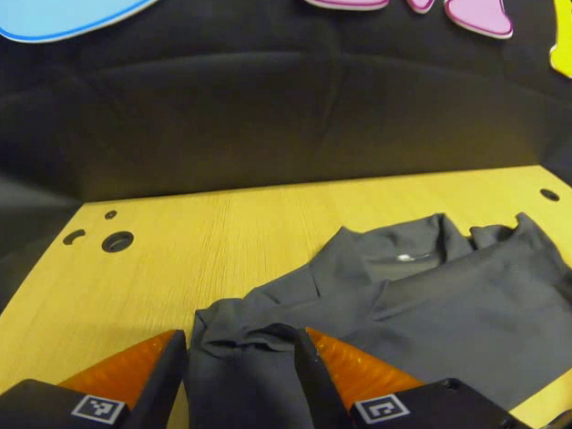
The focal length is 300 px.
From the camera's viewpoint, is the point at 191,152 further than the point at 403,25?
Yes

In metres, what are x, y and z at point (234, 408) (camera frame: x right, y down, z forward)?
(-0.033, 0.177, 0.183)

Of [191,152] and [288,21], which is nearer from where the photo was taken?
[288,21]

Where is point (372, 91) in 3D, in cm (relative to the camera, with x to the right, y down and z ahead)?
(12.3, -18.7, 35.4)

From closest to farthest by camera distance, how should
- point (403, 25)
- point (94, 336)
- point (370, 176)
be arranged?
point (94, 336)
point (403, 25)
point (370, 176)

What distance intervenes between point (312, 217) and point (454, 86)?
31.9cm

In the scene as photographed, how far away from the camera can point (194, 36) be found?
0.27 meters

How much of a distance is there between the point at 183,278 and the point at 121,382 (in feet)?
0.81

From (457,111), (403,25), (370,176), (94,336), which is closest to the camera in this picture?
(94,336)

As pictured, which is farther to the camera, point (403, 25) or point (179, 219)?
point (179, 219)

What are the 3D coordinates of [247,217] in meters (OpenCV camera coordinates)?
(-0.057, 0.005, 0.428)

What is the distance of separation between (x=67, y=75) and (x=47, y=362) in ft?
1.31

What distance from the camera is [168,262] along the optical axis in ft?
1.13

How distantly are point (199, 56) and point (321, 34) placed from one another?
0.488ft

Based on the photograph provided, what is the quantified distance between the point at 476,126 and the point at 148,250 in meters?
0.57

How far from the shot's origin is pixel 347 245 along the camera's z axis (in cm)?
34.3

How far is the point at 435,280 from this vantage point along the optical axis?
300 millimetres

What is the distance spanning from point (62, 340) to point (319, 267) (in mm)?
312

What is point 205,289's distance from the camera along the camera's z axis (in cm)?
31.0

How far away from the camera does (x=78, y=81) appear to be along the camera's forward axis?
0.878 ft

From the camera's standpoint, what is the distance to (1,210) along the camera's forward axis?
35.4 centimetres

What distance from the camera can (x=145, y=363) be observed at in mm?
104

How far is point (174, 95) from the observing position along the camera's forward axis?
32.1 centimetres
